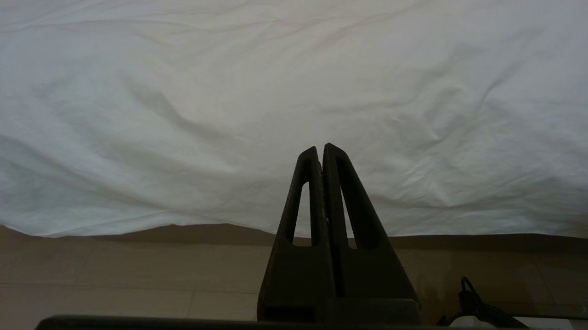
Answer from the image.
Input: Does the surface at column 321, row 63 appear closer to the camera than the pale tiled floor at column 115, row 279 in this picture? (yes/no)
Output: Yes.
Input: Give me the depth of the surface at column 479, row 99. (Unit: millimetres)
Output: 317 millimeters.
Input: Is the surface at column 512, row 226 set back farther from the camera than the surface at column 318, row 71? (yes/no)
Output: Yes.
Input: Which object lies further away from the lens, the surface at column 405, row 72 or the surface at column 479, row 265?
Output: The surface at column 479, row 265.
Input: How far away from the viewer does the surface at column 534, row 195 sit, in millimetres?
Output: 345 millimeters.
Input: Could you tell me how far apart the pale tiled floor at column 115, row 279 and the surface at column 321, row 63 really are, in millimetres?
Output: 786 millimeters.
